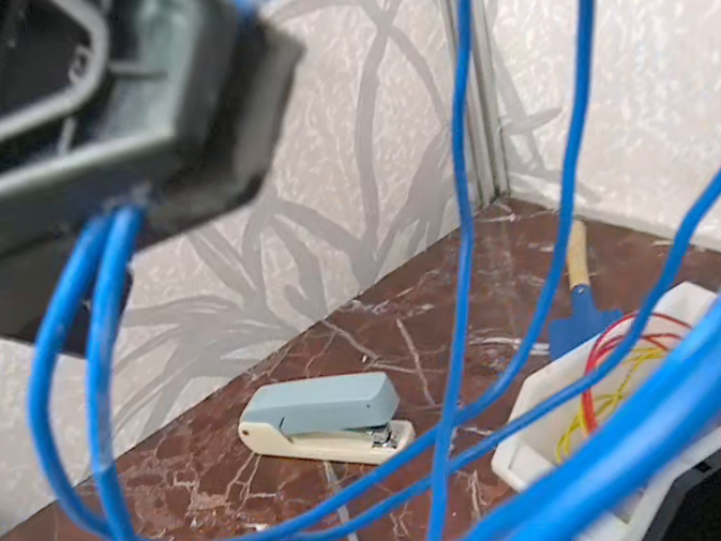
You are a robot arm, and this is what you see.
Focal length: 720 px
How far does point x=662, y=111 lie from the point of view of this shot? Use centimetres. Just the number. 75
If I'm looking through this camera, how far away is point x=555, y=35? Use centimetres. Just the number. 81
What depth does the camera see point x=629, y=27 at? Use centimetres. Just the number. 74
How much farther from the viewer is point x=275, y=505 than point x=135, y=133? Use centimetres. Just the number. 51
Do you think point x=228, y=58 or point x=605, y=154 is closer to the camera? point x=228, y=58
